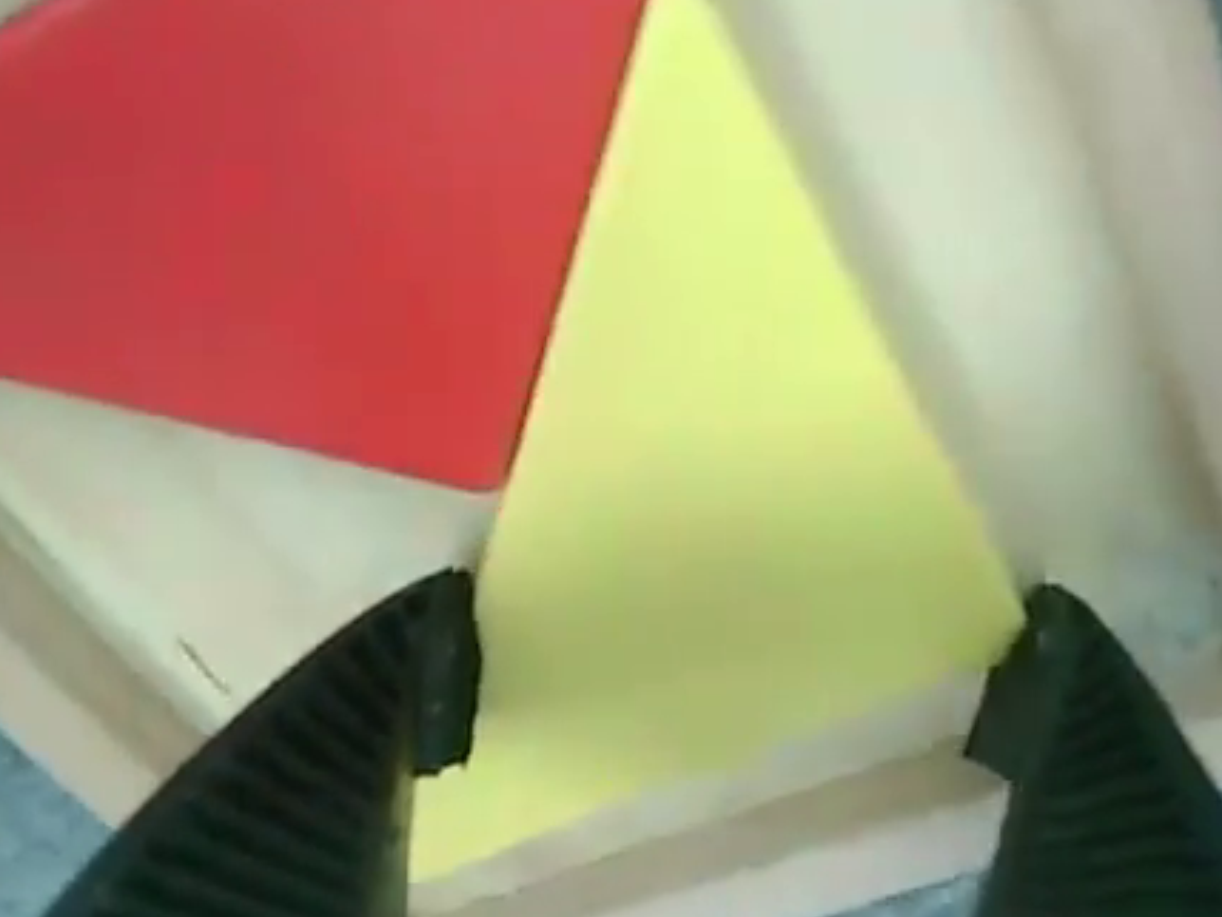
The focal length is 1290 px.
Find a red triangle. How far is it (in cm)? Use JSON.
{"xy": [266, 160], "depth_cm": 11.0}
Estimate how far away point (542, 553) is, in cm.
13.2
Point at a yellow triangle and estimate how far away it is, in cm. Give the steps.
Position in the image: (707, 477)
Edge pixels: (532, 414), (996, 552)
Span in the image = sqrt((996 - 532)^2 + (552 - 414)^2) = 484 px
Real span: about 4.9 cm
Depth = focal length * real span / span in the image = 1290 * 4.9 / 484 = 13.1 cm
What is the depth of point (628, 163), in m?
0.110
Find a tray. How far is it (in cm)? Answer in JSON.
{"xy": [1209, 303], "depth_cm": 11.5}
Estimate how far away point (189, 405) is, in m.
0.122
